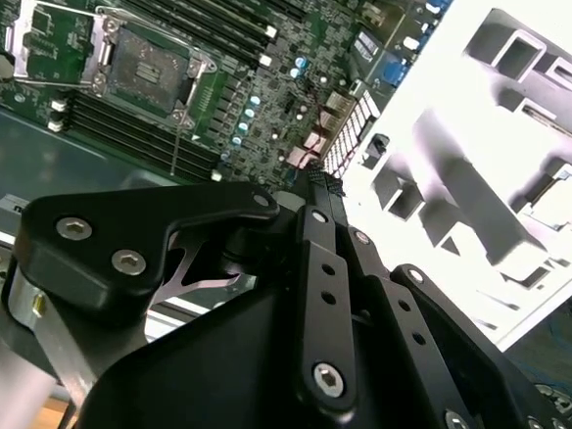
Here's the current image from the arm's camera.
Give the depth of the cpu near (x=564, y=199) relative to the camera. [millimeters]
376 millimeters
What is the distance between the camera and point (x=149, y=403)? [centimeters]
5.4 centimeters
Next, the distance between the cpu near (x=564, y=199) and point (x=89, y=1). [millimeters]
460 millimeters
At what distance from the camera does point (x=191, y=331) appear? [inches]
2.7 inches
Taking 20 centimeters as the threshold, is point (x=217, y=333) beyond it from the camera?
no
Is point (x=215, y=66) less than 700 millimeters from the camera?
yes
